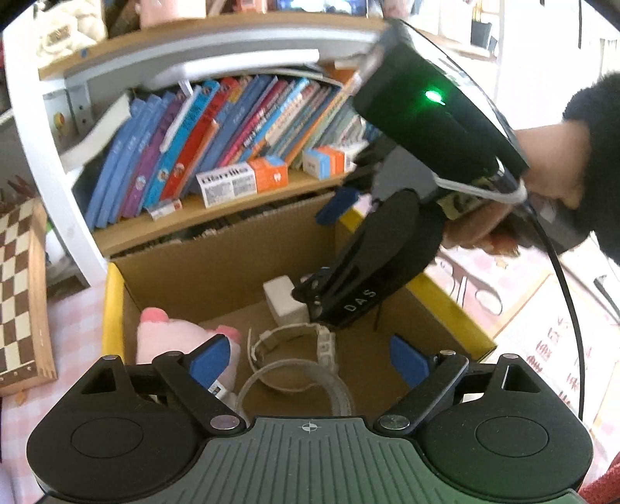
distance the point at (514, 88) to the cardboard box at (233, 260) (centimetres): 80.6
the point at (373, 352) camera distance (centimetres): 28.1
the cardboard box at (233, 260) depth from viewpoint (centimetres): 27.8
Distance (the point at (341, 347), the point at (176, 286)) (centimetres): 17.8
